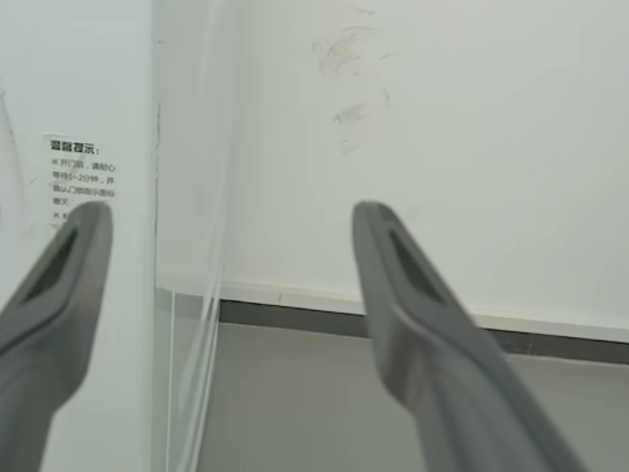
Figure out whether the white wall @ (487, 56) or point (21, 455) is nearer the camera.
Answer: point (21, 455)
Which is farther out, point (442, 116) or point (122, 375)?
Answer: point (442, 116)
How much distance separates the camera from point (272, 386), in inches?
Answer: 36.8
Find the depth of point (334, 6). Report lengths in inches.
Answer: 33.2
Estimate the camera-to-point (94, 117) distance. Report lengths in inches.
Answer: 10.2
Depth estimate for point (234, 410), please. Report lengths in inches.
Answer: 34.6
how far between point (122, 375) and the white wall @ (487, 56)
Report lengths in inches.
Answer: 28.6
